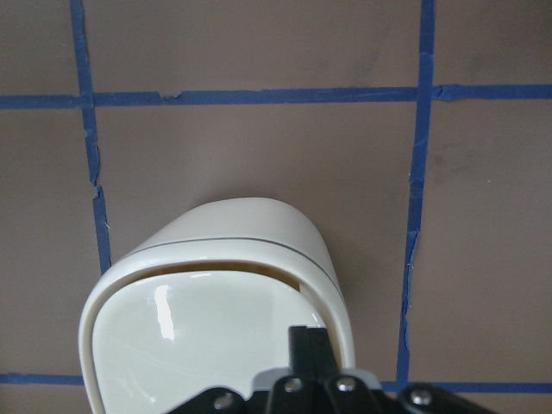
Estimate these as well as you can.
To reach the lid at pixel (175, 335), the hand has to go left.
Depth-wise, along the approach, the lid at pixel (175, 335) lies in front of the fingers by 0.021 meters.
